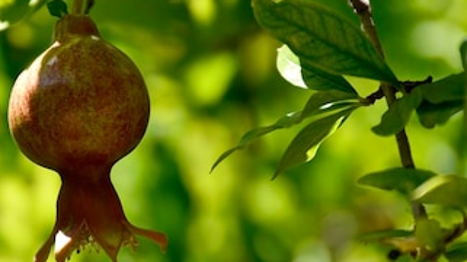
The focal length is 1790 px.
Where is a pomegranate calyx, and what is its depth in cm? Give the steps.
Position in the image: (90, 220)
Edge pixels: (54, 224), (166, 236)
Size in the image = sqrt((166 - 54)^2 + (236 - 224)^2) = 113 px
Real size: about 3.9 cm
Distance from the camera = focal length * real size / size in the image = 1790 * 3.9 / 113 = 61.8 cm
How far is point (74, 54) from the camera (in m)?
0.589
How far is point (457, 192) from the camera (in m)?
0.540
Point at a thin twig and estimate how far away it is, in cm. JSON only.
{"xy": [387, 88], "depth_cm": 57.8}
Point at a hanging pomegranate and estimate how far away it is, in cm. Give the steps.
Position in the image: (82, 134)
Edge pixels: (70, 15), (90, 245)
Size in the image = sqrt((90 - 70)^2 + (245 - 15)^2) = 231 px
Real size: about 7.6 cm
Distance from the camera = focal length * real size / size in the image = 1790 * 7.6 / 231 = 58.9 cm
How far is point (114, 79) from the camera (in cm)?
58.8
